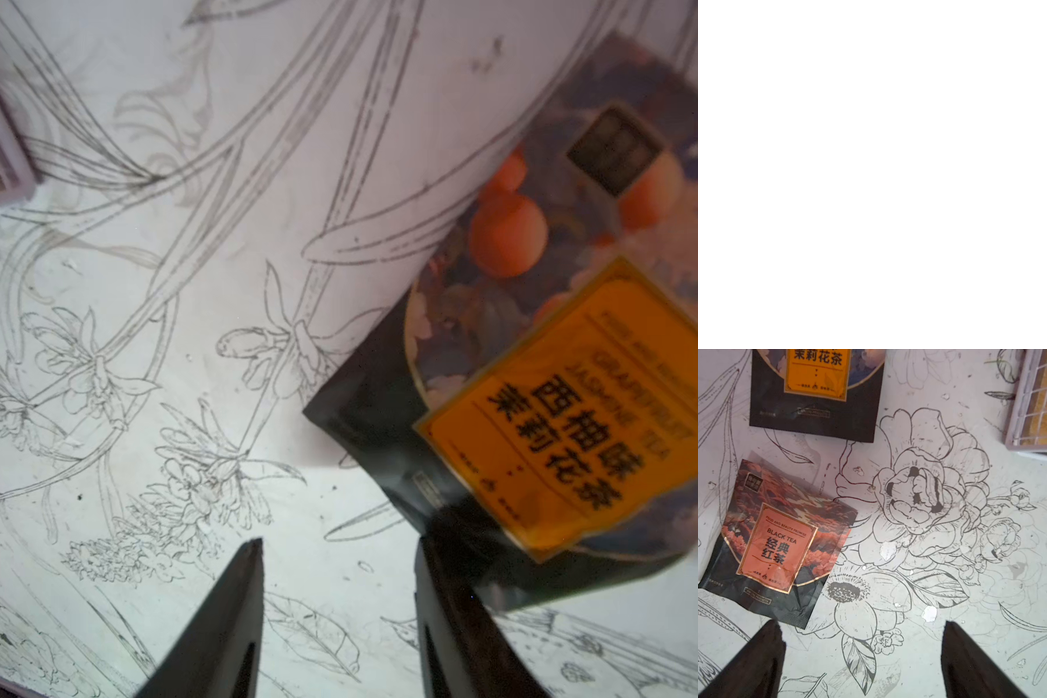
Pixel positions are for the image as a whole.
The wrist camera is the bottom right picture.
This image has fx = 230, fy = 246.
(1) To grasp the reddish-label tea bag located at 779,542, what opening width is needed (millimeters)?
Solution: roughly 74mm
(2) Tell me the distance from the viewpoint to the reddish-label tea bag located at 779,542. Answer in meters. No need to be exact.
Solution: roughly 0.15m
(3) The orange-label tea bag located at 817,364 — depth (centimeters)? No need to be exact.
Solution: roughly 14cm
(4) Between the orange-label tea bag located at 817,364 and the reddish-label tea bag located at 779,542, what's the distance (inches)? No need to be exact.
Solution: roughly 4in
